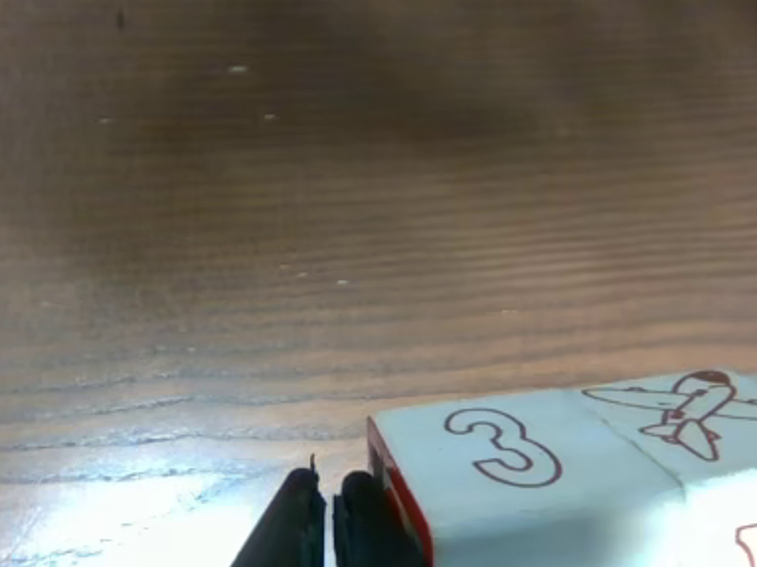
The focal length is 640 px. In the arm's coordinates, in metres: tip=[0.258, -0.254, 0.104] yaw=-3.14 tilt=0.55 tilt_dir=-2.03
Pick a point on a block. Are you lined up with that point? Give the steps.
Block: pixel (540, 510)
Going straight down, the gripper lands at: (237, 394)
Error right in the image ≈ 0.019 m
Error up in the image ≈ 0.006 m (measured parallel to the ground, though from here the point appears below the landing spot)
Image right, in the arm's axes = (cos(yaw), sin(yaw)) = (cos(-3.14), sin(-3.14)) = (-1.000, -0.002)
Image up, in the arm's axes = (-sin(yaw), cos(yaw)) = (0.002, -1.000)
Move = error right × image right + error up × image up = 0.019 × (-1.000, -0.002) + 0.006 × (0.002, -1.000) = (-0.019, -0.006) m
Goal = tip + move = (0.258, -0.254) + (-0.019, -0.006) = (0.239, -0.260) m
Distance to move = √((-0.019)² + (-0.006)²) = 0.01992 m
Lined up (within 0.02 m)? 0.01992 < 0.02, so yes
